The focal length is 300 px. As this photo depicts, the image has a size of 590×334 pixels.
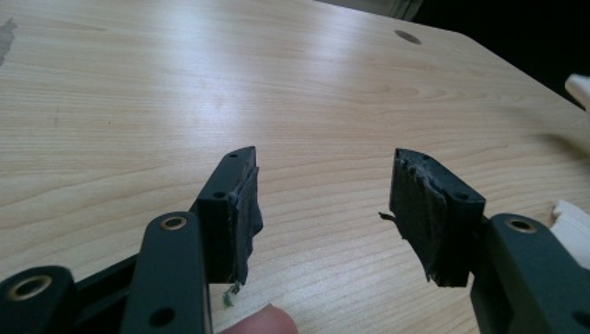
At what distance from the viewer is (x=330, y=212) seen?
0.535 ft

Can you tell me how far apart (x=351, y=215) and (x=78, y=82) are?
173mm

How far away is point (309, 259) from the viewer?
13.8 cm

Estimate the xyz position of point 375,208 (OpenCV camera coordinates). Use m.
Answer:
(0.047, 0.024, 0.177)

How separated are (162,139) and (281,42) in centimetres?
19.4

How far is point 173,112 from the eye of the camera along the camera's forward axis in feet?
0.592

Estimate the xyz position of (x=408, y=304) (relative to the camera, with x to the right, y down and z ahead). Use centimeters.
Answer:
(5.2, 6.3, 13.8)

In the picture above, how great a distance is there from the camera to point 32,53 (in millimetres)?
178

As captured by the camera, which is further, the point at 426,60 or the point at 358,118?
the point at 426,60

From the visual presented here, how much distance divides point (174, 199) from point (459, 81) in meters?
0.407

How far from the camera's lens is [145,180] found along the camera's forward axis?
0.460ft

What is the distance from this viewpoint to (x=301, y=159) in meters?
0.187

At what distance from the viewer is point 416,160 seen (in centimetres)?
9.3

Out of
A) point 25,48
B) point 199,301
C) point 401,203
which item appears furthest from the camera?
point 25,48

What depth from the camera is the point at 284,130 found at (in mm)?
203

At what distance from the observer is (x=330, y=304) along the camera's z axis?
0.126 m

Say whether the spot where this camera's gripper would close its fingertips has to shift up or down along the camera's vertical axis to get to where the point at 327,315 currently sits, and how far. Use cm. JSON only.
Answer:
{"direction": "down", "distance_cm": 5.3}

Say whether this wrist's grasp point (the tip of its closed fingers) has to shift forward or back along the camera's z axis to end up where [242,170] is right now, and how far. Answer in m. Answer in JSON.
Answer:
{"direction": "back", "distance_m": 0.026}

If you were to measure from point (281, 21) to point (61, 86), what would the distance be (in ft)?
0.830

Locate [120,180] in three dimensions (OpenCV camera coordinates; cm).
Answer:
(-7.9, 0.6, 13.6)

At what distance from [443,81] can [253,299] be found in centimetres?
37.2

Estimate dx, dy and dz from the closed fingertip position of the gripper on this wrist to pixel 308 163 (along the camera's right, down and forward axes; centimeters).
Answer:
(-0.2, -1.0, 7.2)

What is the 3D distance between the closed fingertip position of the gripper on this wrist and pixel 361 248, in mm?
56

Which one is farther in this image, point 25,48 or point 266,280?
point 25,48

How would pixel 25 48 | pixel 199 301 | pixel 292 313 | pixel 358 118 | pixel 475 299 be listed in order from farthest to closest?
pixel 358 118
pixel 25 48
pixel 292 313
pixel 475 299
pixel 199 301

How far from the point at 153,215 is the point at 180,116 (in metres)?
0.072

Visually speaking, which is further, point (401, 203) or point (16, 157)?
point (16, 157)
